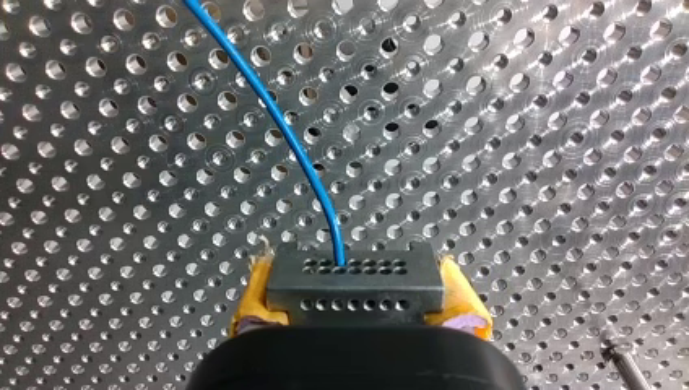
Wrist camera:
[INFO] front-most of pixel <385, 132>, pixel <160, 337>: Pixel <385, 132>.
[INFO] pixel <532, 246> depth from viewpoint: 27.7 cm.
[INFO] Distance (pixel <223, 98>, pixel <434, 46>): 10.5 cm.
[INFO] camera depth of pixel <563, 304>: 30.0 cm.
